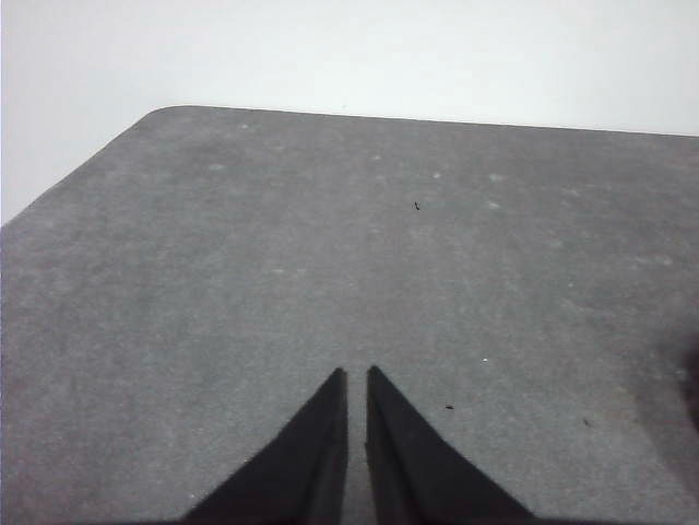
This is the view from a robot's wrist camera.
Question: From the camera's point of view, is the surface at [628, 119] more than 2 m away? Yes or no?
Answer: no

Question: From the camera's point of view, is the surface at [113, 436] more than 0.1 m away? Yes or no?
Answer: yes

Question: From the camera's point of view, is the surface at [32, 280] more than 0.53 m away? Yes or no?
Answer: no

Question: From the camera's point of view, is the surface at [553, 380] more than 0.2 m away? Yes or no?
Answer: yes

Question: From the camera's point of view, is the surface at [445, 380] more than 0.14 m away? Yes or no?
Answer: yes

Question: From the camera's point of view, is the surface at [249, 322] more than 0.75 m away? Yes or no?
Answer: no

